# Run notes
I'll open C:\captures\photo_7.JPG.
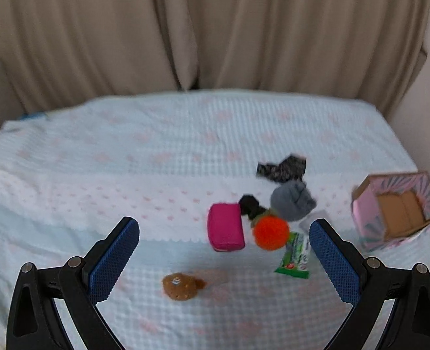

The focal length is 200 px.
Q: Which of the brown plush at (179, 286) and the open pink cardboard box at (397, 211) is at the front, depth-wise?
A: the brown plush
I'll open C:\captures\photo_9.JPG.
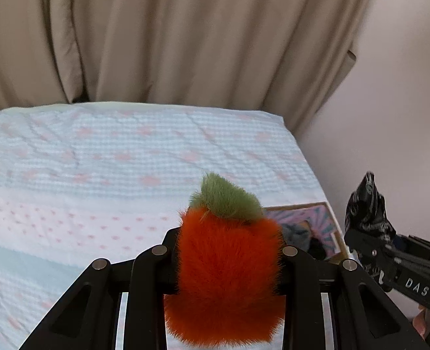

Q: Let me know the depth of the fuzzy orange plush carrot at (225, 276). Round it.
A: 0.07 metres
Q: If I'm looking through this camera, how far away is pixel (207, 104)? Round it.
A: 0.71 metres
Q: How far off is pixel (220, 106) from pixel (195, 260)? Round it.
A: 0.72 metres
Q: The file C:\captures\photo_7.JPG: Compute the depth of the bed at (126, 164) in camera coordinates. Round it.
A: 0.55 metres
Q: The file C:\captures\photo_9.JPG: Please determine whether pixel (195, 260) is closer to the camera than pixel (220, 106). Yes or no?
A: yes
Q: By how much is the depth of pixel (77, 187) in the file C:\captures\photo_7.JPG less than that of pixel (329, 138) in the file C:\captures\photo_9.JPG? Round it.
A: 0.26 metres
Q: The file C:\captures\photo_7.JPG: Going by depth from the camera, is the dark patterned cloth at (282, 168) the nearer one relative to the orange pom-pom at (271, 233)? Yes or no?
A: no
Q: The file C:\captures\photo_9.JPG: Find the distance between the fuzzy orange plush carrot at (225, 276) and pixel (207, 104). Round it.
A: 0.71 metres
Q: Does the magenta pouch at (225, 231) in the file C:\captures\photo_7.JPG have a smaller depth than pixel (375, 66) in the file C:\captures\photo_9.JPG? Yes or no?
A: yes
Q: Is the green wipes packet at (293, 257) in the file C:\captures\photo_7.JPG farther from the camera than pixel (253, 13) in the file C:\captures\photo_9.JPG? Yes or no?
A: no
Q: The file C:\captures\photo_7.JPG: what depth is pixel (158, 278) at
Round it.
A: 0.38 metres
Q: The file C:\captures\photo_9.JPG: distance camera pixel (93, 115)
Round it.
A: 0.58 metres
